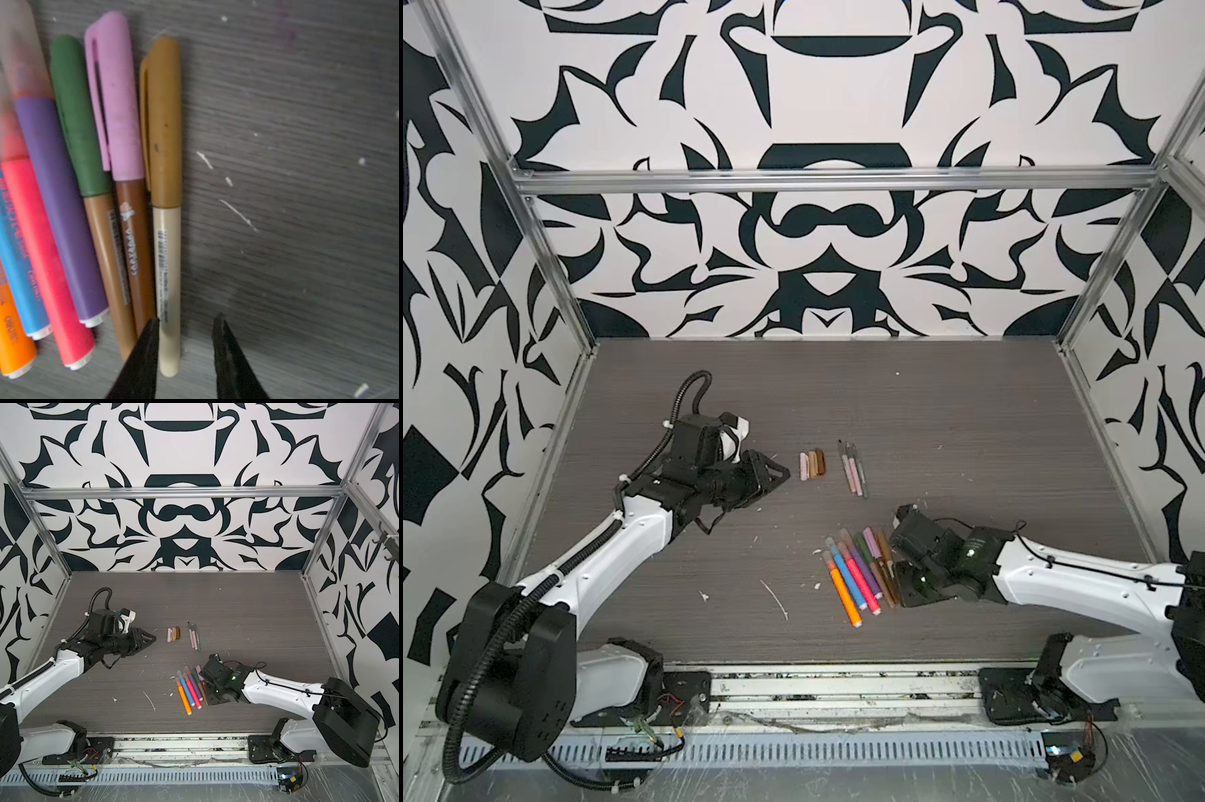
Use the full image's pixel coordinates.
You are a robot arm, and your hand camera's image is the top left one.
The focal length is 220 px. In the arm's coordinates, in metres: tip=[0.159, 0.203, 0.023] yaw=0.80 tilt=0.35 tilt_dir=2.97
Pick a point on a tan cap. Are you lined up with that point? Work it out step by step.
Tan cap: pixel (165, 121)
Where the gripper would land: (193, 304)
Gap right in the image ≈ -0.009 m
Gap up in the image ≈ 0.079 m
Image right, in the arm's axes = (cos(yaw), sin(yaw)) = (cos(0.80), sin(0.80)) = (0.697, 0.717)
Image up, in the arm's axes = (-sin(yaw), cos(yaw)) = (-0.717, 0.697)
Move = gap right × image right + gap up × image up = -0.009 × (0.697, 0.717) + 0.079 × (-0.717, 0.697) = (-0.063, 0.049) m
Target = tip + move = (0.159, 0.203) + (-0.063, 0.049) = (0.096, 0.252) m
Length of the move = √((-0.063)² + 0.049²) = 0.080 m
Lined up (within 0.02 m)? 0.080 ≥ 0.02, so no
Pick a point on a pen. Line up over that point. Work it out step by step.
Pen: pixel (167, 276)
Where the gripper would land: (193, 304)
Gap right in the image ≈ -0.010 m
Gap up in the image ≈ 0.019 m
Image right, in the arm's axes = (cos(yaw), sin(yaw)) = (cos(0.80), sin(0.80)) = (0.697, 0.717)
Image up, in the arm's axes = (-sin(yaw), cos(yaw)) = (-0.717, 0.697)
Move = gap right × image right + gap up × image up = -0.010 × (0.697, 0.717) + 0.019 × (-0.717, 0.697) = (-0.021, 0.006) m
Target = tip + move = (0.159, 0.203) + (-0.021, 0.006) = (0.138, 0.209) m
Length of the move = √((-0.021)² + 0.006²) = 0.022 m
Lined up before moving (within 0.02 m)? 0.022 ≥ 0.02, so no
